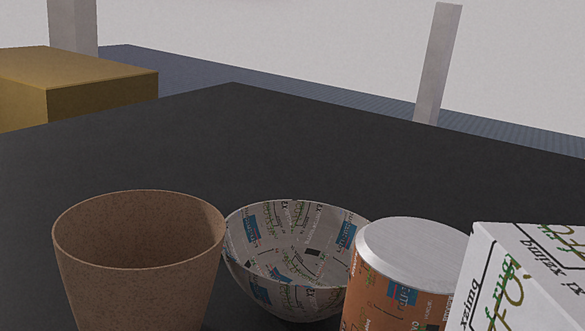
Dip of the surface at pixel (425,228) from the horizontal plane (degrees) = 0
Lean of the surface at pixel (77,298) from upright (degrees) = 10
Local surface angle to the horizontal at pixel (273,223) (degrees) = 63
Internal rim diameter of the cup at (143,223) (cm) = 9.7
